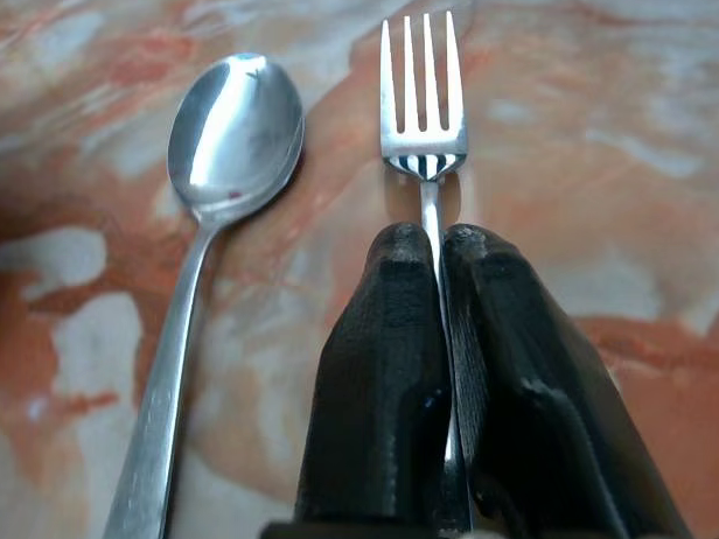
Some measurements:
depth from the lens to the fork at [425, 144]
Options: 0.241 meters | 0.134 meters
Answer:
0.134 meters
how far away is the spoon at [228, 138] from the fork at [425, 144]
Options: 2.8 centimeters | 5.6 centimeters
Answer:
5.6 centimeters
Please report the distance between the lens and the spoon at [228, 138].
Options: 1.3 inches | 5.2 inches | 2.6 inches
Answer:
5.2 inches
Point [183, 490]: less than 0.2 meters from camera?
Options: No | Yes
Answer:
Yes
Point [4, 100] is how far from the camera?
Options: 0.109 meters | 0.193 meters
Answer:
0.193 meters
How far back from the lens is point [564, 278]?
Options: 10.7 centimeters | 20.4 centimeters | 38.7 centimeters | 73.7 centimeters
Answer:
10.7 centimeters
